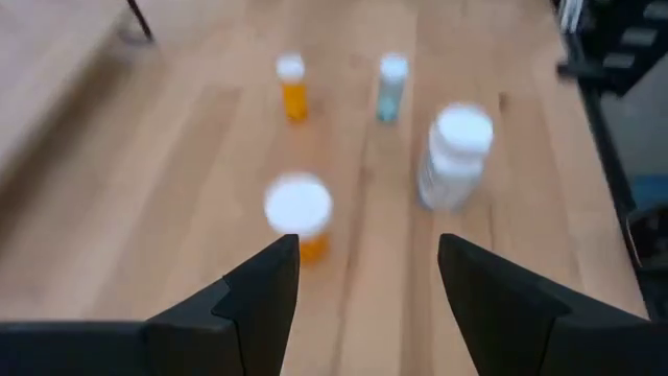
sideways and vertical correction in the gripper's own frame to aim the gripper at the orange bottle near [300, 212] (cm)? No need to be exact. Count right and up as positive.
[-3, -3]

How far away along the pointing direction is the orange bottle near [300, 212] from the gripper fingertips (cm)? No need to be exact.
11

